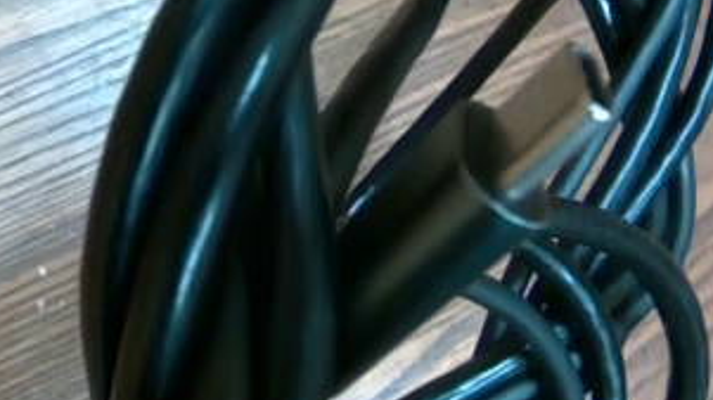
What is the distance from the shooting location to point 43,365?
0.239 meters

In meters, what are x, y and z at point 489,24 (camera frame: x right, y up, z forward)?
(0.046, 0.063, 0.286)

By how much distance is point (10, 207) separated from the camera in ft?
0.772

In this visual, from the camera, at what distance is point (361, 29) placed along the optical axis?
0.893 feet

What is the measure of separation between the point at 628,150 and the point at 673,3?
23mm

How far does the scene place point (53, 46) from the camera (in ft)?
0.787

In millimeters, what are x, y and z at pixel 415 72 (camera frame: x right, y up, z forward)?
(20, 45, 277)

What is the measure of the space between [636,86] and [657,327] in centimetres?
20.2

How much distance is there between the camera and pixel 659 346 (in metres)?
0.306

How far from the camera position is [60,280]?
0.789 feet

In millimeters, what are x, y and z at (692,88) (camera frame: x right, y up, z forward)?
(51, 18, 129)

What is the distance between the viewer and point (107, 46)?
0.245 m

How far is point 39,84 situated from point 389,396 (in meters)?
0.158

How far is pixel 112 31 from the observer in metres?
0.246

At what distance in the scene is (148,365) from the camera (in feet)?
0.210
